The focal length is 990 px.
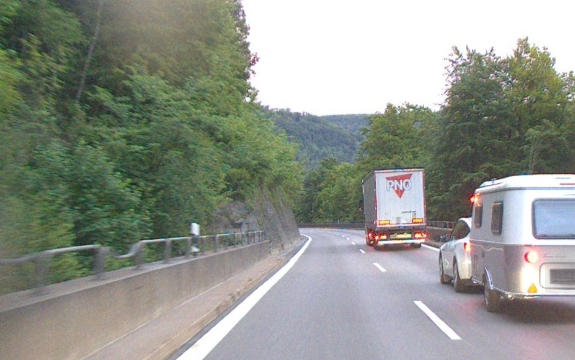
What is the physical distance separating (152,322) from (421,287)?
33.6 ft

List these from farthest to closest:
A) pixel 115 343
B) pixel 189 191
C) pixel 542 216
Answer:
1. pixel 189 191
2. pixel 542 216
3. pixel 115 343

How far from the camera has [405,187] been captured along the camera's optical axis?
48.8 m

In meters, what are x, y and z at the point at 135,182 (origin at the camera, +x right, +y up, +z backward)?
(-5.36, -0.10, -35.41)

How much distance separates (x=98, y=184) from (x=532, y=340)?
805 inches

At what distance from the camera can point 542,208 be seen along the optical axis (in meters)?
14.2

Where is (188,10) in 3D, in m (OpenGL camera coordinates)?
(-4.61, 7.59, -47.38)

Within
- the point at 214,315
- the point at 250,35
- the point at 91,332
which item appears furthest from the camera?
the point at 250,35

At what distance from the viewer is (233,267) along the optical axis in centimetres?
2644

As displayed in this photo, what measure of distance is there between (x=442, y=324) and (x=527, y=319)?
1304mm

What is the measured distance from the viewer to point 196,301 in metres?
18.1

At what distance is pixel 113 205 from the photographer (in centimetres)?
3128

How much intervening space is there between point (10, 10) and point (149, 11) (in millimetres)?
10930

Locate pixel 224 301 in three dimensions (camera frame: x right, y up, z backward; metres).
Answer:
(-1.15, -2.10, -18.06)

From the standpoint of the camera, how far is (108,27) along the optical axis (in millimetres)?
46378

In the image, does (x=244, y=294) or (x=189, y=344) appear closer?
(x=189, y=344)

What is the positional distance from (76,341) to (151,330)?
298 centimetres

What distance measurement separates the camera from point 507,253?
15.2 meters

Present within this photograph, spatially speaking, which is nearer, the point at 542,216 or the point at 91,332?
the point at 91,332

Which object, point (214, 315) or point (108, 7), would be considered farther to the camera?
point (108, 7)

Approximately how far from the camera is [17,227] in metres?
27.2

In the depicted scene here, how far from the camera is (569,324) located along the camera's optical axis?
14.6 m

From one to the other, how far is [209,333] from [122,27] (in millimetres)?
34475
